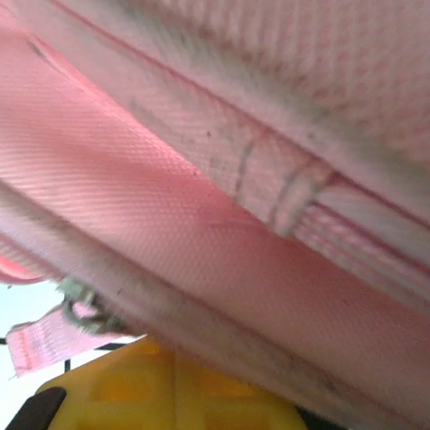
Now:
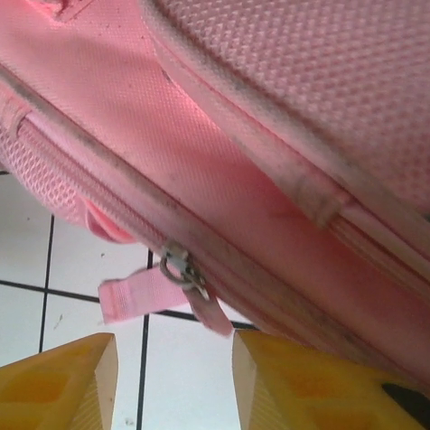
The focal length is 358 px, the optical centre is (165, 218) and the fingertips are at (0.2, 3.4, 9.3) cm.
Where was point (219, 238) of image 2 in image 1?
[131, 267]
